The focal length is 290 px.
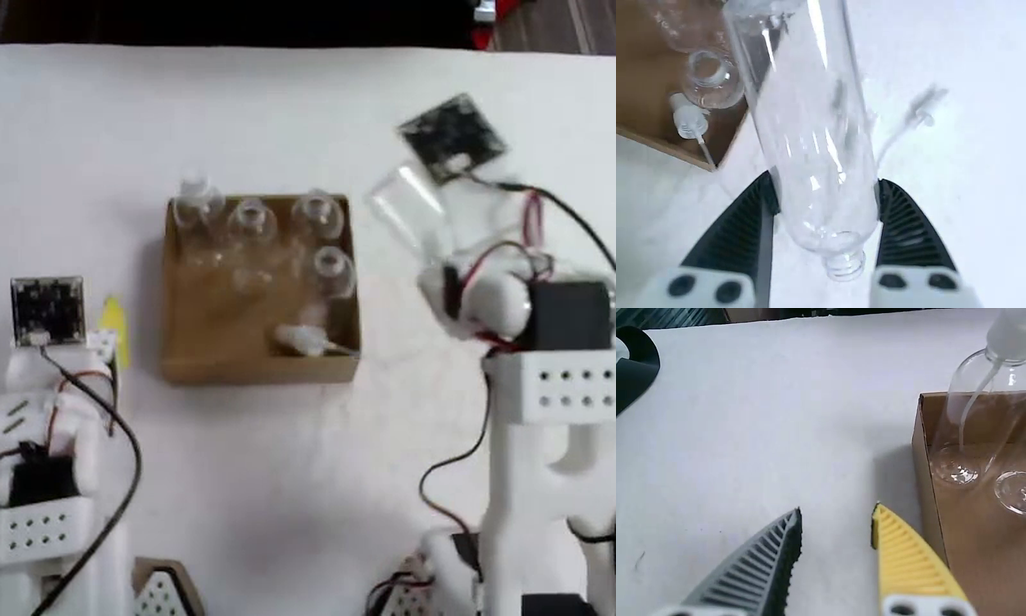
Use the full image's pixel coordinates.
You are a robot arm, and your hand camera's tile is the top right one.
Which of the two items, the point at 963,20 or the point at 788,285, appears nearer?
the point at 788,285

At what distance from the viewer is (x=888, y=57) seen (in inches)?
13.39

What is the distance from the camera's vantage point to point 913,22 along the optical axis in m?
0.352

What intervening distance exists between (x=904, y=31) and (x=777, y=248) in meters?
0.288

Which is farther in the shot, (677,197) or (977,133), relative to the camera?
(977,133)

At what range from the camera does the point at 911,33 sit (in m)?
0.351

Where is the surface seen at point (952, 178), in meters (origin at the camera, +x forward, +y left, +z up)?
(0.346, -0.151, -0.029)

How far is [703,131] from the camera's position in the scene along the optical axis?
0.264 meters

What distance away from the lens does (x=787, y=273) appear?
0.291 m

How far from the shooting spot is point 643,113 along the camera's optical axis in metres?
0.268

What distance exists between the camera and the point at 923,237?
3.79 inches

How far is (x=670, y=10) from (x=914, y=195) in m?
0.315

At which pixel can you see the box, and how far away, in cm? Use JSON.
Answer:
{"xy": [654, 137], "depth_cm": 26.6}

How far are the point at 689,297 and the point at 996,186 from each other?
0.380m

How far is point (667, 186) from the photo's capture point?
272 millimetres

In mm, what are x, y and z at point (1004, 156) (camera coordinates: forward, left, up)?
(367, -225, -3)

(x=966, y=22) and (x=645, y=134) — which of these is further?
(x=966, y=22)

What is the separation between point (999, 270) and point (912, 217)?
1.068ft

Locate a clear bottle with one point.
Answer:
(808, 115)
